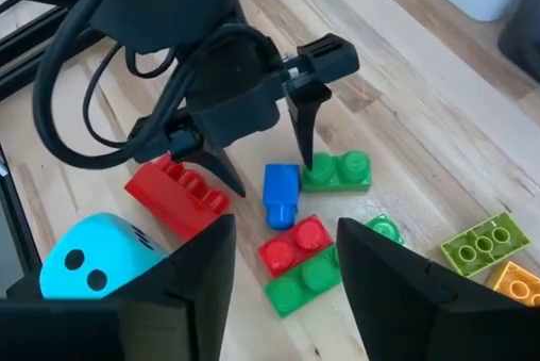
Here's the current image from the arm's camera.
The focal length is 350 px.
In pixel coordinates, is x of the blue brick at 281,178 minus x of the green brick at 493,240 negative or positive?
Negative.
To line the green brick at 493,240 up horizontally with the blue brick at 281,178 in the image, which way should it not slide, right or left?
Right.
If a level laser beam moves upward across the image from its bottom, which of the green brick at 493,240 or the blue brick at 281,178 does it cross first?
The green brick.
